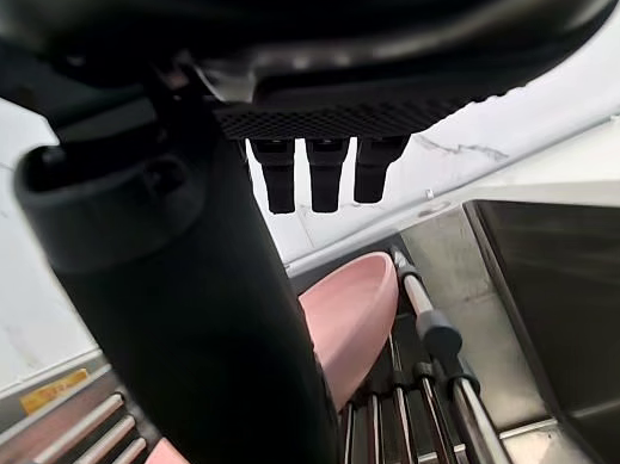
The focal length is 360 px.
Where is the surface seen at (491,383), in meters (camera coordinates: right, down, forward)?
(0.150, 0.125, 0.301)

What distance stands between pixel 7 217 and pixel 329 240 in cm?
49.5

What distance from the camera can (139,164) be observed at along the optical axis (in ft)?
0.162

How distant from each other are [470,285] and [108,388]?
0.320m

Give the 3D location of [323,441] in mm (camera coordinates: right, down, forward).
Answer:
(3, 46, 79)

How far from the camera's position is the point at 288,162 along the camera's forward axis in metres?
0.133

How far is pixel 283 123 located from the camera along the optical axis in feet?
0.245

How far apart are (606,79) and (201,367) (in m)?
0.522

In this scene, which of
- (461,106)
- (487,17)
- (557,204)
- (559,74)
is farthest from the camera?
(559,74)

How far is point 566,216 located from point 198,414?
0.180m

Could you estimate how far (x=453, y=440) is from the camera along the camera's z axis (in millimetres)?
141

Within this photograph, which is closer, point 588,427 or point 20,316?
point 588,427

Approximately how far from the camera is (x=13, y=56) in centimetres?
4.9

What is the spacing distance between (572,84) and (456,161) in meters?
0.145

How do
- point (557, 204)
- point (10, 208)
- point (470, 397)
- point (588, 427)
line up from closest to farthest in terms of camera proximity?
1. point (470, 397)
2. point (557, 204)
3. point (588, 427)
4. point (10, 208)

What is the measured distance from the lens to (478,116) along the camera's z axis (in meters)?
0.423

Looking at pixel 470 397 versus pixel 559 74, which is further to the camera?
pixel 559 74

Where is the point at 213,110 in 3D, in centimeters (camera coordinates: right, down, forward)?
(-1.7, -2.1, 6.1)

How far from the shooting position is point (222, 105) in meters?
0.062

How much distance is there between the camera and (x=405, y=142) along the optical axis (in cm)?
12.6

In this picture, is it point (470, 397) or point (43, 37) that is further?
point (470, 397)

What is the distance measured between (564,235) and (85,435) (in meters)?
0.292

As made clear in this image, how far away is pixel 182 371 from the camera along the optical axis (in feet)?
0.189
